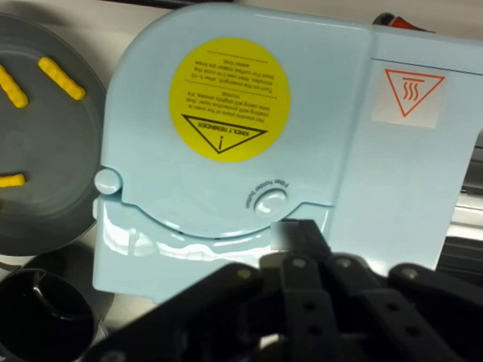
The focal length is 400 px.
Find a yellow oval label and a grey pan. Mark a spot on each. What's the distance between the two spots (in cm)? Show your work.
Yellow oval label: pixel (230, 85), depth ≈ 21.1 cm
Grey pan: pixel (38, 141), depth ≈ 43.9 cm
Difference across the image ≈ 20.9 cm
Depth difference = 43.9 − 21.1 = 22.8 cm
Total distance = √(difference across the image² + depth difference²) = √(20.9² + 22.8²) = 30.9 cm
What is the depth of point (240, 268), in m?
0.121
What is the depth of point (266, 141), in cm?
21.7
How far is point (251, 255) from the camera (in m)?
0.234
